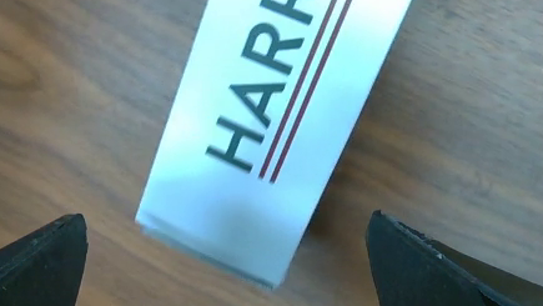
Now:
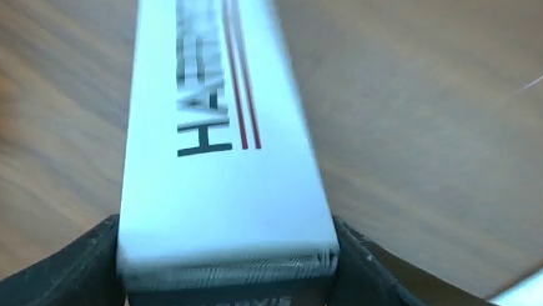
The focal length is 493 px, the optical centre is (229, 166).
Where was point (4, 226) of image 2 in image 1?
hidden
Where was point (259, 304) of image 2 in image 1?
moved
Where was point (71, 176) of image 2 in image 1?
[103, 185]
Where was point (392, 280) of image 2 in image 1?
on the gripper
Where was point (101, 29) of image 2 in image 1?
out of view
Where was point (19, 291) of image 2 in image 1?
on the gripper
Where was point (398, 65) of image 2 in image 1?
out of view
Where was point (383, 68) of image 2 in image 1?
out of view
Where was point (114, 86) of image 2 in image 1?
[148, 66]
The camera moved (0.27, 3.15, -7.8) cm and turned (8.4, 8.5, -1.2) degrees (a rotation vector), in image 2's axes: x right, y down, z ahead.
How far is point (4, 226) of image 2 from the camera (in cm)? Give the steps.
Same point in image 1: hidden, so can't triangulate
Depth by eye ≈ 28.7 cm
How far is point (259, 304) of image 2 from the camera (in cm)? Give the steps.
Same point in image 1: it moved, so can't triangulate
Depth by eye ≈ 13.0 cm
